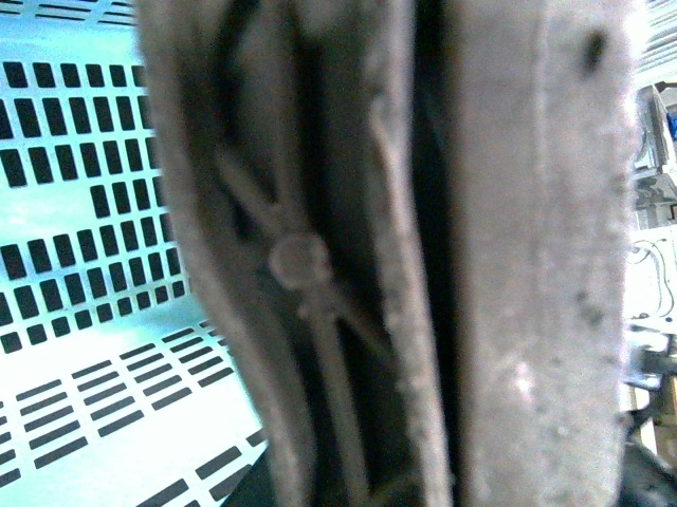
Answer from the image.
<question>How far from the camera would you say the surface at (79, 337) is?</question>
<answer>about 27.4 centimeters</answer>
